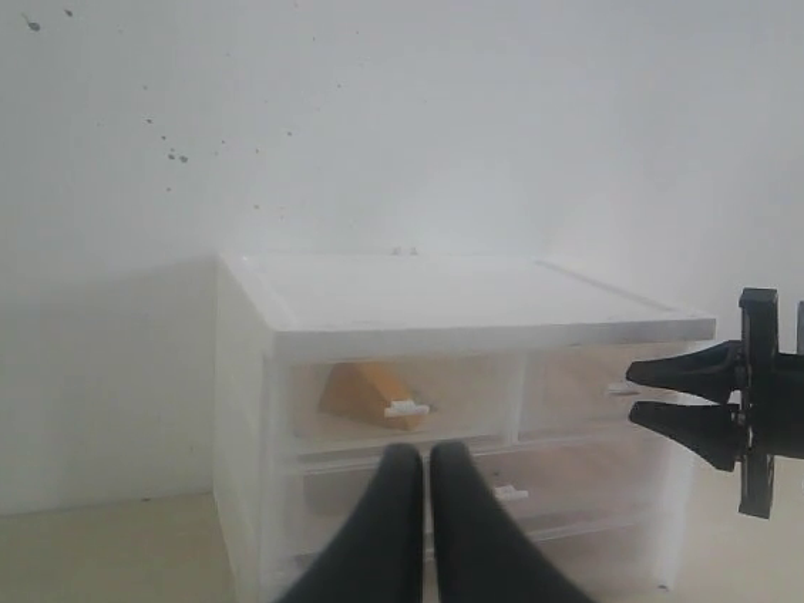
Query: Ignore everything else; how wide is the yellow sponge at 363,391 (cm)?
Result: 3.9 cm
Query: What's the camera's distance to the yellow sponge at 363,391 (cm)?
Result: 44.1 cm
